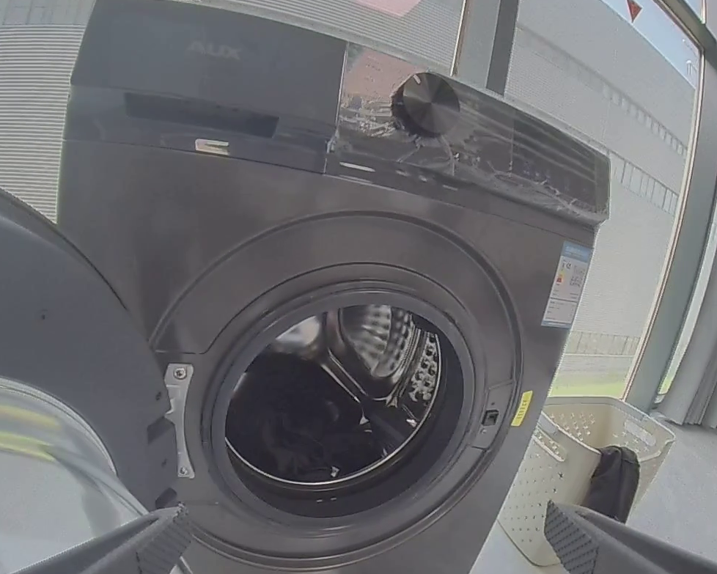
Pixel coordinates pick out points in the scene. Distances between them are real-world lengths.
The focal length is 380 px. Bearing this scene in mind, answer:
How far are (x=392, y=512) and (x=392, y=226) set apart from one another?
0.377 metres

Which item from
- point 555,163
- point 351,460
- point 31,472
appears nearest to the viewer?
point 31,472

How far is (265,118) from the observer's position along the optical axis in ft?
0.946

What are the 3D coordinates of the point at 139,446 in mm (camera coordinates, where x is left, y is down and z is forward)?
(168, 119, 251)

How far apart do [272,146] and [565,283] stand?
0.389 m

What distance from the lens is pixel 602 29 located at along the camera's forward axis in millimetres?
1108

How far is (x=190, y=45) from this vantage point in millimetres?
258

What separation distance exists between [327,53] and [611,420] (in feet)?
3.807

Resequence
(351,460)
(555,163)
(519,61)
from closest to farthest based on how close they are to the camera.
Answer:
(555,163) < (351,460) < (519,61)

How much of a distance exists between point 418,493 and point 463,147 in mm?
433

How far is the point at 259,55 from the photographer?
0.278 m

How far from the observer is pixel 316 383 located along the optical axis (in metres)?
0.694

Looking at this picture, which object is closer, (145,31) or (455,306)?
(145,31)

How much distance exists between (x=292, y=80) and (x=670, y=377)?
7.626 ft

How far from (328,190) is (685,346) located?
2.290 metres

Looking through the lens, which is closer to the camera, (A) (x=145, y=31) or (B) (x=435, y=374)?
(A) (x=145, y=31)

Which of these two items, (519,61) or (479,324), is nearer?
(479,324)

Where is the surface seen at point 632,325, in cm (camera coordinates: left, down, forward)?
(-139.1, 17.6, 167.3)

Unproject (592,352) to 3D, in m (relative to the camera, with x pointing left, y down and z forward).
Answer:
(-1.073, 0.288, 1.564)

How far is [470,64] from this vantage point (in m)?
0.980

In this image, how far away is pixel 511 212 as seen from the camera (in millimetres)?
396

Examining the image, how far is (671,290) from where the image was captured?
163.2 cm

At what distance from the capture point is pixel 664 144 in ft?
4.663
